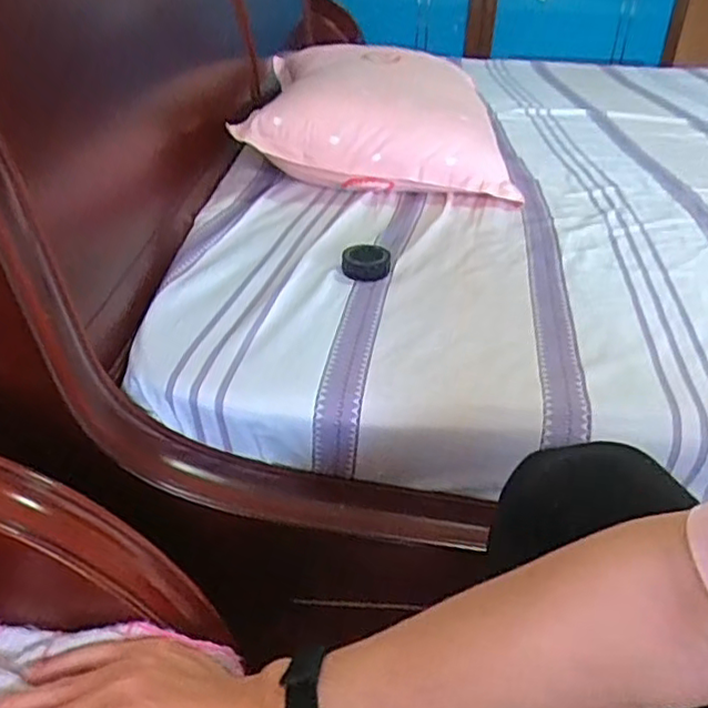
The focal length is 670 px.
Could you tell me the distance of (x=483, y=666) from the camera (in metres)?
0.325

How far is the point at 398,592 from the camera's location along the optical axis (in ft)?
2.084

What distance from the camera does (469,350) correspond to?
68.8 centimetres

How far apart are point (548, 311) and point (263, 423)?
0.348 m

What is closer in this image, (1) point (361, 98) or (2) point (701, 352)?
(2) point (701, 352)

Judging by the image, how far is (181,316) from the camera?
2.414ft

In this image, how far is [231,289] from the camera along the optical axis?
0.803 m

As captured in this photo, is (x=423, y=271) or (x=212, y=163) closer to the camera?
(x=423, y=271)

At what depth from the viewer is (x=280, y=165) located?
1025 millimetres

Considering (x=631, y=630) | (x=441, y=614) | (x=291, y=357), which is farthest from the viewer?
(x=291, y=357)

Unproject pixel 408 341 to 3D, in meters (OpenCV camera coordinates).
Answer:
(0.056, -0.013, 0.690)

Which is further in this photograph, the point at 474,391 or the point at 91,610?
the point at 474,391

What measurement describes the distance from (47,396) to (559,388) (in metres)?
0.454

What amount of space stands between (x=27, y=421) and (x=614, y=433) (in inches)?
20.00

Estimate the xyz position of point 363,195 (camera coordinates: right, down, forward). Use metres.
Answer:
(0.015, -0.248, 1.051)

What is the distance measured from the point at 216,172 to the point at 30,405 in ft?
1.730

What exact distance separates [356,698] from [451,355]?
38.5 cm

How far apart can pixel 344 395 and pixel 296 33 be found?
166.8 cm

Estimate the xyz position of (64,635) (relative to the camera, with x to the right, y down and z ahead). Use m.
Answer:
(-0.178, 0.173, 0.413)

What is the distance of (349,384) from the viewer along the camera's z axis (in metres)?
0.636

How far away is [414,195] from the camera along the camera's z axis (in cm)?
104.3

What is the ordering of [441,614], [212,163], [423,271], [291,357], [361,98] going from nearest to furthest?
[441,614], [291,357], [423,271], [212,163], [361,98]

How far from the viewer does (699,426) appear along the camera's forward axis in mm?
599
